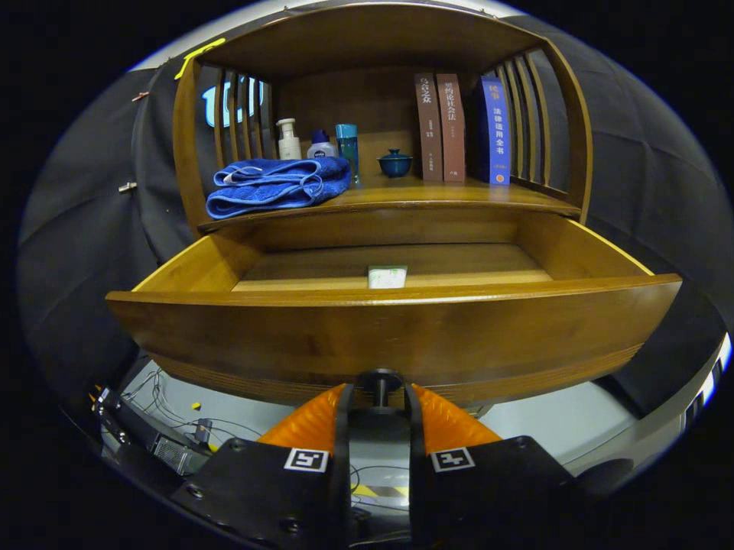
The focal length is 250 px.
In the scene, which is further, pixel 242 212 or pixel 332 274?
pixel 332 274

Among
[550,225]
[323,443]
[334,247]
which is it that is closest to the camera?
[323,443]

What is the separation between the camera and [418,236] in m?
0.416

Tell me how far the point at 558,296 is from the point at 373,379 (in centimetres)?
11.6

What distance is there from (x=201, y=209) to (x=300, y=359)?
0.299m

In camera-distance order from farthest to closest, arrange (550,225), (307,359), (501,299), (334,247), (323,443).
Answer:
(334,247) → (550,225) → (307,359) → (501,299) → (323,443)

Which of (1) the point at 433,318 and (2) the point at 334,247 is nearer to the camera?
(1) the point at 433,318

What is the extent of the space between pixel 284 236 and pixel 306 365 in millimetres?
350

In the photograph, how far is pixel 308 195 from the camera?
0.273 m

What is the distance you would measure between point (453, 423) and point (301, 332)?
0.295ft

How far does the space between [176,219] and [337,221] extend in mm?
1009

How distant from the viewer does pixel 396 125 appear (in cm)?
48.1

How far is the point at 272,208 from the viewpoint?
27.9 cm

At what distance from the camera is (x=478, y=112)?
34.8 cm

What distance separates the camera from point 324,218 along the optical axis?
1.349ft

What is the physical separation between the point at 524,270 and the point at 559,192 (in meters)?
0.154

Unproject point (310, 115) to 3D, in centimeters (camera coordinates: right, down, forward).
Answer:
(-14.4, -44.3, 47.5)

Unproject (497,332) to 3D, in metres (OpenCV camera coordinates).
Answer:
(0.069, 0.035, 0.116)

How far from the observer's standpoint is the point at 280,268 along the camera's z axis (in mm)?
395

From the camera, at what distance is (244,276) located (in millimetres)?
384

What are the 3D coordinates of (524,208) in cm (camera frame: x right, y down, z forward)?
(18.6, -9.3, 24.6)

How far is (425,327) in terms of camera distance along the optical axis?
117mm

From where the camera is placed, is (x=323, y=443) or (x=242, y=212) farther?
(x=242, y=212)
